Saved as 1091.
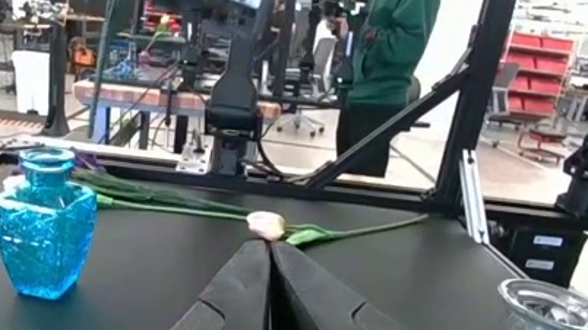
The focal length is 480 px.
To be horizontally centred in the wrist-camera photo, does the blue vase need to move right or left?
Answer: right
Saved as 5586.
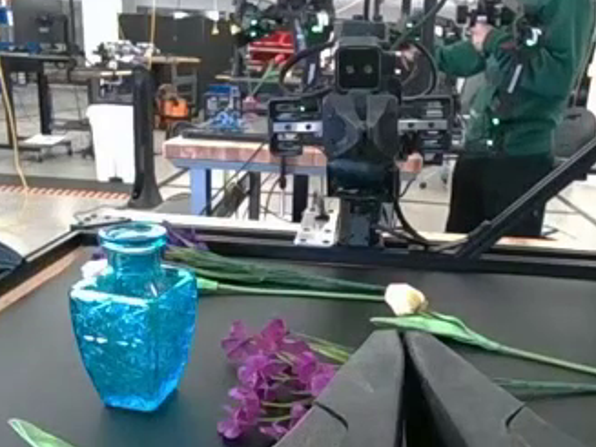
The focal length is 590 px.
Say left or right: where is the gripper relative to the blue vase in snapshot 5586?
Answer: right
